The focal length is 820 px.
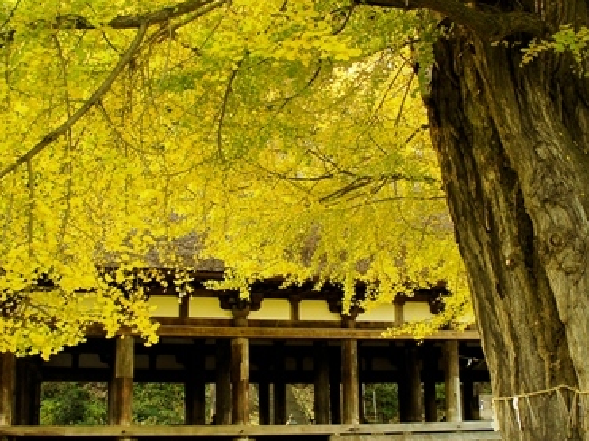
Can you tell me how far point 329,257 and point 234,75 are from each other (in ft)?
14.7

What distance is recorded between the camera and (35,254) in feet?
18.0

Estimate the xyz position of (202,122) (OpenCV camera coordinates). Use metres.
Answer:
(-0.79, -0.83, 7.11)

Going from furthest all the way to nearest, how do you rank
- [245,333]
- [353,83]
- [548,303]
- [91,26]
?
[245,333]
[353,83]
[548,303]
[91,26]

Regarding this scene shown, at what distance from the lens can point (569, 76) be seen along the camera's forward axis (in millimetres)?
6425

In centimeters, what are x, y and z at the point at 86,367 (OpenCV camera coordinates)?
(-433, 307, 1718)

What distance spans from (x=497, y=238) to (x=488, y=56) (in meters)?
1.48

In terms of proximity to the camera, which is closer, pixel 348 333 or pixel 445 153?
pixel 445 153

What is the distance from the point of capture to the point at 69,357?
17.1m

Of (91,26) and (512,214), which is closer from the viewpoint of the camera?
(91,26)

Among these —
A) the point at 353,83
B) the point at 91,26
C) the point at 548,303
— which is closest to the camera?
the point at 91,26

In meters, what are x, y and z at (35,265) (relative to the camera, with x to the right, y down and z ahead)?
(-1.68, 0.30, 5.41)

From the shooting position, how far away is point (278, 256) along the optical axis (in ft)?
32.8

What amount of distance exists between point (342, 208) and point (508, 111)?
3512 millimetres

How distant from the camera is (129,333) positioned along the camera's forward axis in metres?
12.9

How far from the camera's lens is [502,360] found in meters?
6.79

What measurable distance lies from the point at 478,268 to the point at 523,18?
217 centimetres

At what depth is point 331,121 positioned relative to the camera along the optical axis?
9.33 meters

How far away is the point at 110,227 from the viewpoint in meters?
6.83

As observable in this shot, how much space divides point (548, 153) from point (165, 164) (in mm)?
3270

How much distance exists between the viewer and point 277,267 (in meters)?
10.1

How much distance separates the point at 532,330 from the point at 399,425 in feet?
26.7
